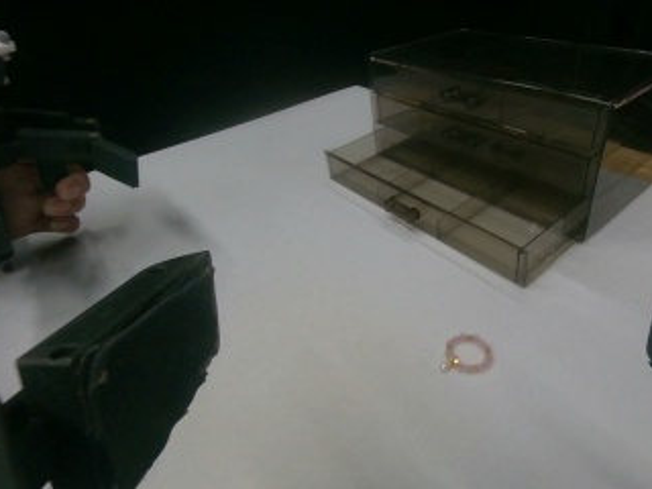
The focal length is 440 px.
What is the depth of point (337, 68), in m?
0.717
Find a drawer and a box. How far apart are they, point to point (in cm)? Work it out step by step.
Drawer: pixel (502, 216), depth ≈ 36.2 cm
Box: pixel (512, 149), depth ≈ 33.6 cm
Gap across the image ≈ 5.0 cm
Depth gap = 36.2 − 33.6 = 2.6 cm
Distance = √(gap across the image² + depth gap²) = √(5.0² + 2.6²) = 5.6 cm
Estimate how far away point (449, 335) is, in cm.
26.9
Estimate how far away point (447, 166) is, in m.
0.399
